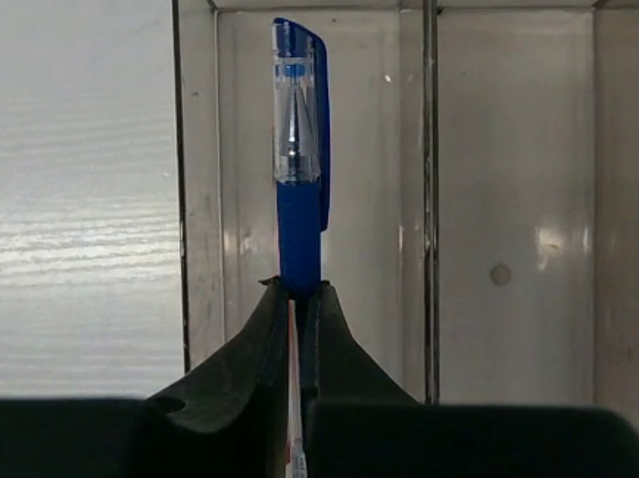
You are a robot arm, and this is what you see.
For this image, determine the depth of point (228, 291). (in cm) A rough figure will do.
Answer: 24
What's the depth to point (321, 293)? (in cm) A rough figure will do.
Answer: 13
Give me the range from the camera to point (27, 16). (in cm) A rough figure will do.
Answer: 23
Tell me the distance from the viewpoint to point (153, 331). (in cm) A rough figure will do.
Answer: 24
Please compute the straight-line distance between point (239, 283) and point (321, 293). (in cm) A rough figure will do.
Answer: 11
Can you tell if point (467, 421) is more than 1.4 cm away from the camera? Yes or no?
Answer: yes
